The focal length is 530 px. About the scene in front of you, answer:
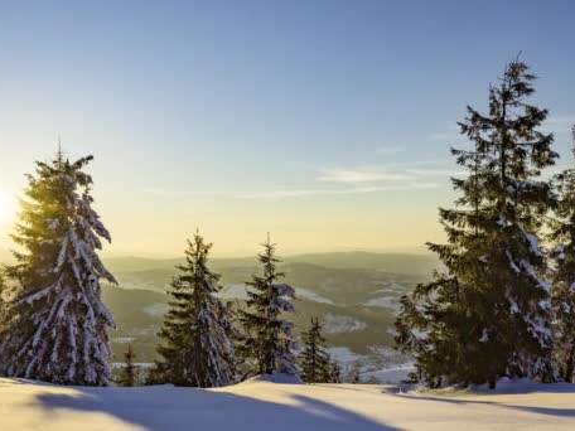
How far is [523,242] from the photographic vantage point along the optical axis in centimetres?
1998

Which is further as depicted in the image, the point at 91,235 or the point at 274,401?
the point at 91,235

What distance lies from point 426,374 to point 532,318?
5571 mm

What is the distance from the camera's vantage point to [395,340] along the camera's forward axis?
26.0 metres

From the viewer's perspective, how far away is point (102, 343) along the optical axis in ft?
76.7

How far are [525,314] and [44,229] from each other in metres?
19.5

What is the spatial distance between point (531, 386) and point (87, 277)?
17.5 m

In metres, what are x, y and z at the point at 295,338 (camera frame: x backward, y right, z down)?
(-32.50, 0.47, 7.49)

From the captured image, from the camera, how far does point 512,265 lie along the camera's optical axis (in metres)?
19.5

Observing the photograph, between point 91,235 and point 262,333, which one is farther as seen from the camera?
point 262,333

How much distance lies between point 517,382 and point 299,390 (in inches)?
383

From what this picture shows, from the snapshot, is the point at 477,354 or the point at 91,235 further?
the point at 91,235

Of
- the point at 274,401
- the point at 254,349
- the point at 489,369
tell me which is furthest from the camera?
the point at 254,349

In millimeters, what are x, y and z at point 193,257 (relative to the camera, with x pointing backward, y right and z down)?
(-32328, -5774, 2591)

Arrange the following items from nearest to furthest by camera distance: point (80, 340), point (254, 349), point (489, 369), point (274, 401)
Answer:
point (274, 401), point (489, 369), point (80, 340), point (254, 349)

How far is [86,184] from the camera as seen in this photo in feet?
77.2

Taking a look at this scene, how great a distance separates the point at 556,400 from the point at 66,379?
59.7ft

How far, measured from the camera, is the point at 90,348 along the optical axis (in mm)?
22375

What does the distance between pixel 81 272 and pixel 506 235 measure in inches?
675

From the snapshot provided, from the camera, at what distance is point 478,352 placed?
19.1 m

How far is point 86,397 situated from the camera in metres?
9.36

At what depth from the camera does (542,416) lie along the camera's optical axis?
8.35 metres

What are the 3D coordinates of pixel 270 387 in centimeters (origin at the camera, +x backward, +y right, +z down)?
(-1323, -43, 428)
